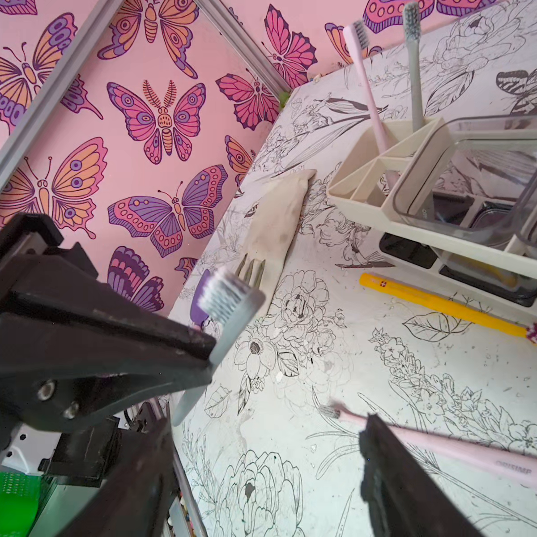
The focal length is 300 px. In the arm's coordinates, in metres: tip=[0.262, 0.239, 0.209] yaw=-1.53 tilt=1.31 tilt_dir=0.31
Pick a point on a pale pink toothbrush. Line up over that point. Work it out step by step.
Pale pink toothbrush: pixel (472, 457)
Going straight down, the gripper lands at: (477, 501)
Offset right in the image ≈ 0.007 m
Offset up in the image ≈ 0.023 m
Image right, in the arm's axes = (cos(yaw), sin(yaw)) = (cos(-1.53), sin(-1.53)) = (0.041, -0.999)
Image up, in the arm's axes = (-sin(yaw), cos(yaw)) = (0.999, 0.041)
Move = offset right * image right + offset up * image up = 0.007 * (0.041, -0.999) + 0.023 * (0.999, 0.041) = (0.023, -0.006) m
Goal = tip + move = (0.262, 0.239) + (0.023, -0.006) = (0.285, 0.233) m
Distance to move = sqrt(0.023^2 + (-0.006)^2) = 0.024 m
Already lined up (within 0.02 m)? 0.024 >= 0.02, so no
